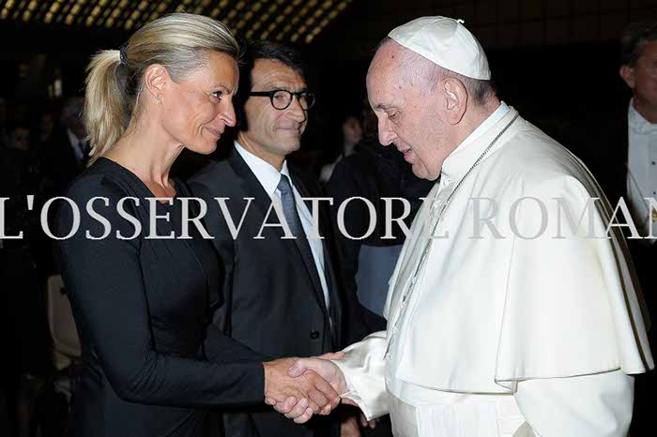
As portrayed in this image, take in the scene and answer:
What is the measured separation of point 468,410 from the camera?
76.4 inches

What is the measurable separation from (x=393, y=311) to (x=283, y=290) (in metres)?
0.48

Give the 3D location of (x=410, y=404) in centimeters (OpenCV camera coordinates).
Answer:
(21, 47, 207)

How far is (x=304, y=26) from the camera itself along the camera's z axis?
41.9 feet

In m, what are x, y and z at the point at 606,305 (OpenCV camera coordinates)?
(0.60, 0.19, 1.78)

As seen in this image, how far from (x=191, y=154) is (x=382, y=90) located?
1.21 meters

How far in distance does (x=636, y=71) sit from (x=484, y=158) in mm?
2078

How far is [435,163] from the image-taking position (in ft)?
7.13

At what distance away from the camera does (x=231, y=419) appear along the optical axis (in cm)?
253

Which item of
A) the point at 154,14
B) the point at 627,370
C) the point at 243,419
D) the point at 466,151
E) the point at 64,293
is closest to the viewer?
the point at 627,370

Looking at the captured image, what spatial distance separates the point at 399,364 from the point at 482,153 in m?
0.56

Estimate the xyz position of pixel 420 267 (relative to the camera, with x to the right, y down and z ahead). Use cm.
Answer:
(24, 13, 215)

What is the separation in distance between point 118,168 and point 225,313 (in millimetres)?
630

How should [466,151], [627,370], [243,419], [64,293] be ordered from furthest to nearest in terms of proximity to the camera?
[64,293]
[243,419]
[466,151]
[627,370]

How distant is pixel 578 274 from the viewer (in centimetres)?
177

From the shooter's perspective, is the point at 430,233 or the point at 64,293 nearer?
the point at 430,233

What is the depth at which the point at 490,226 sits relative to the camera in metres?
1.91

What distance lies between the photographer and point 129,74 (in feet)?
7.31

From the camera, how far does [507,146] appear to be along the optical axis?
79.7 inches

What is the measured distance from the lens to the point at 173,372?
2010 millimetres

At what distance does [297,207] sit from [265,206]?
0.78ft

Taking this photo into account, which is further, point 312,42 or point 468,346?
point 312,42

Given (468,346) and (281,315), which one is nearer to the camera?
(468,346)
